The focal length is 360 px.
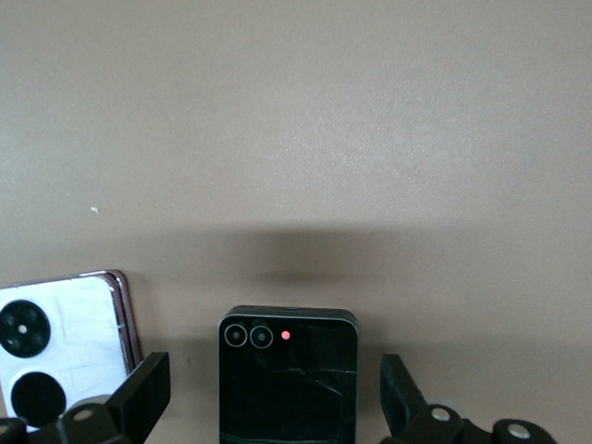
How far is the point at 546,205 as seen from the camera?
176 millimetres

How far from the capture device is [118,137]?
19.4cm

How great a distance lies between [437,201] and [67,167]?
0.201m

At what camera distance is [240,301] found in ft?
0.641

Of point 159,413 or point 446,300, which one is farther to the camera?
point 446,300

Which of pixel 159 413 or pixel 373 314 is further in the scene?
pixel 373 314

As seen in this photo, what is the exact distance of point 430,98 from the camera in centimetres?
17.8

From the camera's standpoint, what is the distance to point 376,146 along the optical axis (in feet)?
0.597

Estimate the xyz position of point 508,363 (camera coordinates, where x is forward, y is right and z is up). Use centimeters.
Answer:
(18.3, 10.8, -7.1)

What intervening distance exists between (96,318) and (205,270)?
6.2 centimetres

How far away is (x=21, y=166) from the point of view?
0.201 metres

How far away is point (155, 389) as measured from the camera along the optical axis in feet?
0.448

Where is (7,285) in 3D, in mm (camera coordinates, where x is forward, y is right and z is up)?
(208, -171, -35)

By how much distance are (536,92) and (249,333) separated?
0.184 meters

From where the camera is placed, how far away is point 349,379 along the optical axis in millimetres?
177

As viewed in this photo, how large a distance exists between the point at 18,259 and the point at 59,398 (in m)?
0.082

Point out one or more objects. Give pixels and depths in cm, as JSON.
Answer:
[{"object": "lavender-white phone", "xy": [60, 347], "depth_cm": 19.0}]
